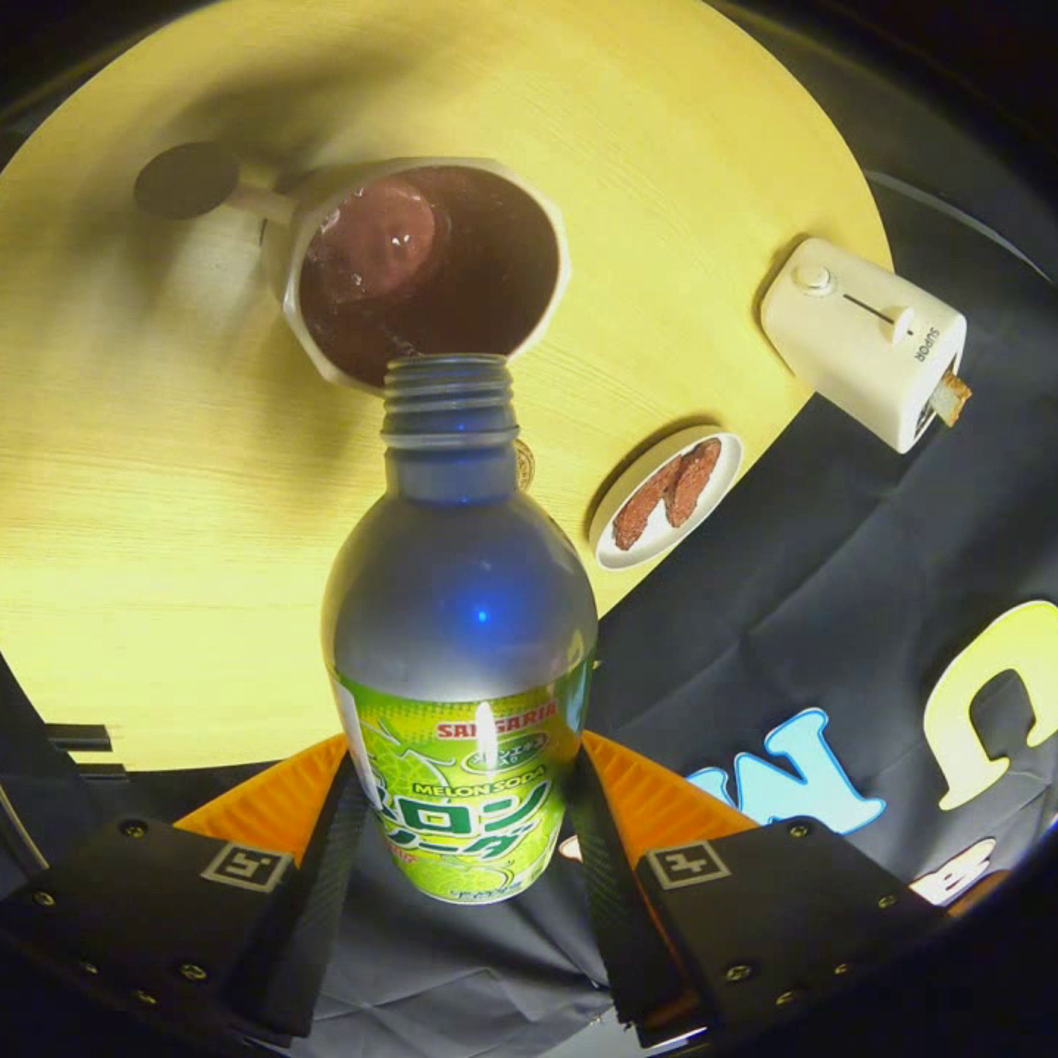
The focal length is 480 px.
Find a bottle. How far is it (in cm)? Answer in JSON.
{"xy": [459, 592], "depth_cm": 8.4}
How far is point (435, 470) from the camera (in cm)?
8.9
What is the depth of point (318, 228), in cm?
7.9
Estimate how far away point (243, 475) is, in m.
0.25
